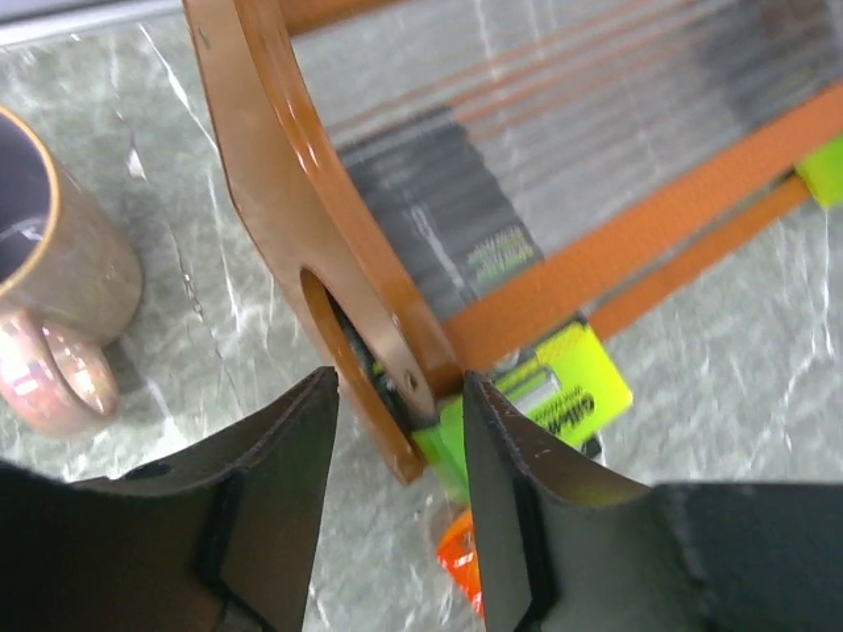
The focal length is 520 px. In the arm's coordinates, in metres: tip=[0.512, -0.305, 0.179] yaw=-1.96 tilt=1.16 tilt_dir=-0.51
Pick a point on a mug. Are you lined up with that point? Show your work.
Mug: at (59, 263)
Where the gripper would land if lowered vertically: (399, 380)
Error right in the image ≈ -0.116 m
Error up in the image ≈ 0.044 m
Image right, in the arm's axes = (cos(yaw), sin(yaw)) = (cos(-1.96), sin(-1.96)) = (-0.379, -0.925)
Image up, in the arm's axes = (-sin(yaw), cos(yaw)) = (0.925, -0.379)
Move = error right * image right + error up * image up = -0.116 * (-0.379, -0.925) + 0.044 * (0.925, -0.379) = (0.085, 0.091) m
New position = tip + move = (0.512, -0.305) + (0.085, 0.091) = (0.597, -0.214) m
Distance to move = sqrt(0.085^2 + 0.091^2) = 0.125 m
Lined up (within 0.02 m)? 0.125 >= 0.02, so no
